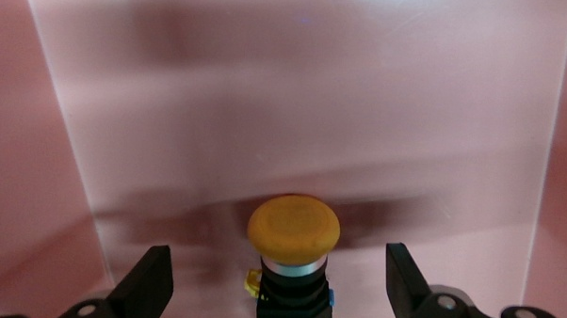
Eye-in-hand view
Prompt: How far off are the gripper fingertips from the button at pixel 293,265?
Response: Around 1.5cm to the button at pixel 293,265.

